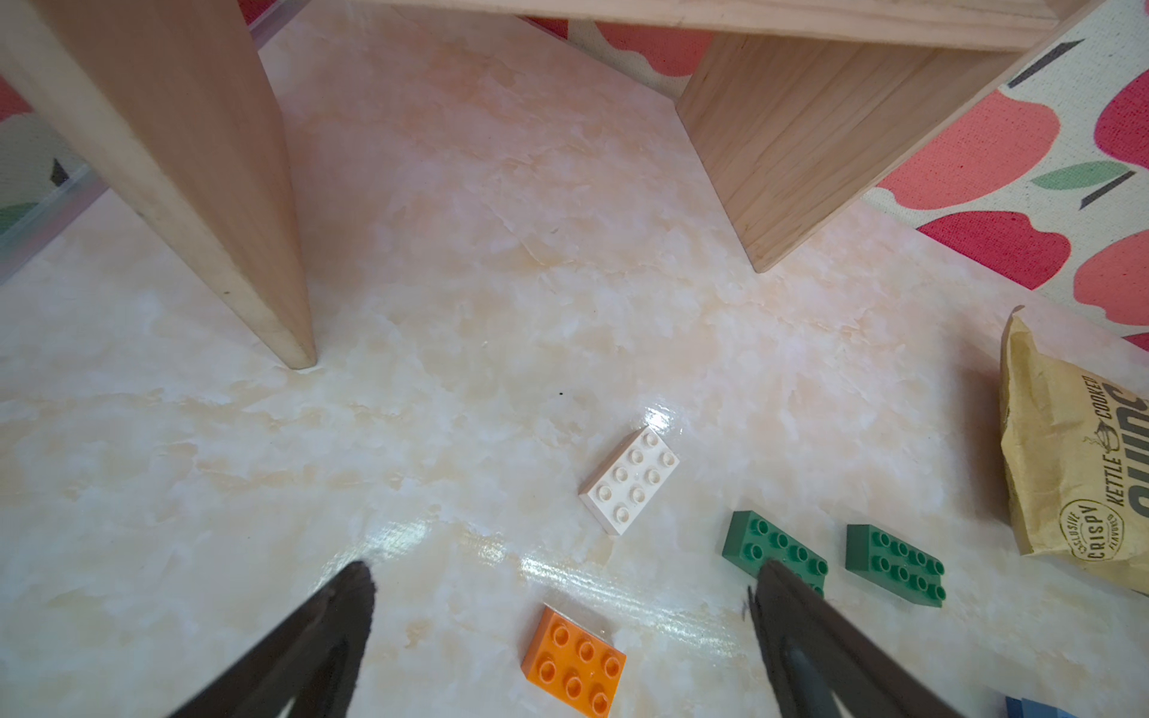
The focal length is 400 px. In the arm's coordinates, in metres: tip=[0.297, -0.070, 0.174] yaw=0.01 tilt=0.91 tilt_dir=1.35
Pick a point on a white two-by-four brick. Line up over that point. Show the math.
White two-by-four brick: at (629, 479)
Where the gripper would land: (492, 554)
Gap right in the picture ≈ 0.082 m
Gap up in the picture ≈ 0.041 m
Picture right, in the arm's axes = (cos(yaw), sin(yaw)) = (cos(0.01), sin(0.01)) = (1.000, 0.010)
Picture up, in the arm's axes = (-sin(yaw), cos(yaw)) = (-0.010, 1.000)
Move = gap right × picture right + gap up × picture up = 0.082 × (1.000, 0.010) + 0.041 × (-0.010, 1.000) = (0.082, 0.042) m
Goal = tip + move = (0.297, -0.070) + (0.082, 0.042) = (0.379, -0.028) m
Distance to move = √(0.082² + 0.042²) = 0.092 m
Lined up before the move (within 0.02 m)? 0.092 ≥ 0.02, so no
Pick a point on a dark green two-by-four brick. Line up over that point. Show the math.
Dark green two-by-four brick: at (771, 546)
Where the gripper would land: (492, 554)
Gap right in the picture ≈ 0.183 m
Gap up in the picture ≈ 0.002 m
Picture right, in the arm's axes = (cos(yaw), sin(yaw)) = (cos(0.01), sin(0.01)) = (1.000, 0.010)
Picture up, in the arm's axes = (-sin(yaw), cos(yaw)) = (-0.010, 1.000)
Move = gap right × picture right + gap up × picture up = 0.183 × (1.000, 0.010) + 0.002 × (-0.010, 1.000) = (0.183, 0.004) m
Goal = tip + move = (0.297, -0.070) + (0.183, 0.004) = (0.480, -0.066) m
Distance to move = √(0.183² + 0.004²) = 0.183 m
Lined up before the move (within 0.02 m)? 0.183 ≥ 0.02, so no
